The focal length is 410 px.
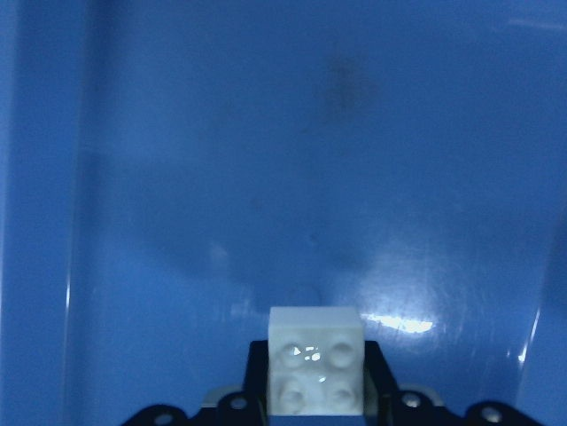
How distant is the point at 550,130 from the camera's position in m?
0.180

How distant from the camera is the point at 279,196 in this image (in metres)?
0.184

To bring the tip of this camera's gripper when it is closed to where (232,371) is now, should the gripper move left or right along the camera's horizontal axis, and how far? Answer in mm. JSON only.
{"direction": "left", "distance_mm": 38}

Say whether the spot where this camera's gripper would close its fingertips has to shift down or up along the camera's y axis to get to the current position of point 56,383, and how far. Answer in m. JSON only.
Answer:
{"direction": "down", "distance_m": 0.022}

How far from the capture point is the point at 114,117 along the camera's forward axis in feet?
0.589

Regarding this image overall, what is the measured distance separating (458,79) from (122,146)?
0.489 ft

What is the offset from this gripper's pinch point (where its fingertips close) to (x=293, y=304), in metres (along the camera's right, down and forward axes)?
(-0.009, -0.016, 0.031)

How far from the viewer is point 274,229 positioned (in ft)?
0.611

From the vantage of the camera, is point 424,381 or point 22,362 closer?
point 22,362

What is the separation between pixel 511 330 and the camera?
0.636 ft

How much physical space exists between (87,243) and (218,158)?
0.072 m

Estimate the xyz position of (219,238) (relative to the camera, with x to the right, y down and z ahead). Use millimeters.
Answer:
(-30, 11, 187)

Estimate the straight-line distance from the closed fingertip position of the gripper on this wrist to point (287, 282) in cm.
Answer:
4.1

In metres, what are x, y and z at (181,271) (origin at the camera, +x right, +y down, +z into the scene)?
(-0.048, 0.026, 0.190)

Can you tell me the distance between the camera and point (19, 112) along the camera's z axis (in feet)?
0.499

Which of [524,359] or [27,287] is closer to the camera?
[27,287]

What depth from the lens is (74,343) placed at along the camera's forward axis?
0.637 feet

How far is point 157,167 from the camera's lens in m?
0.183

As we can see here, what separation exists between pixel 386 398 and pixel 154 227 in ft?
0.399

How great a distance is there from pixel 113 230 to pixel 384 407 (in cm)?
13.6

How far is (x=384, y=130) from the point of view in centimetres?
18.0

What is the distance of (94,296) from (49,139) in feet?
0.240

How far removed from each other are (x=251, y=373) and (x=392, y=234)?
9.1cm

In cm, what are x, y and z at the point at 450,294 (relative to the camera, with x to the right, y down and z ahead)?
(7.6, 3.7, 19.1)

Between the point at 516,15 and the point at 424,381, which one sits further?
the point at 424,381
